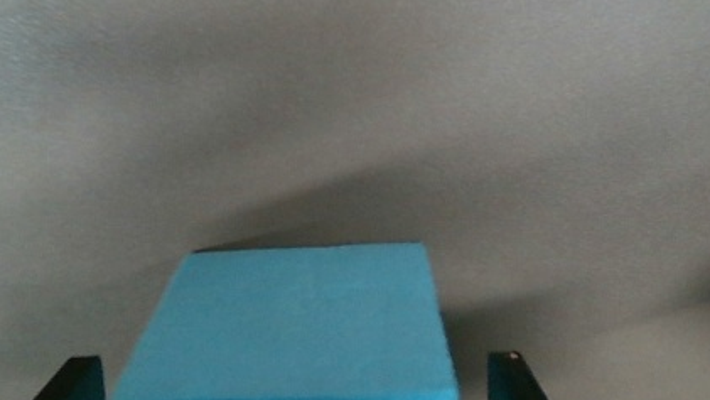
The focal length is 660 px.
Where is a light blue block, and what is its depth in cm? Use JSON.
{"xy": [287, 395], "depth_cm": 10.9}
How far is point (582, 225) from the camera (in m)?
0.161
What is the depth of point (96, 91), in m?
0.156
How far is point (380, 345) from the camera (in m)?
0.123
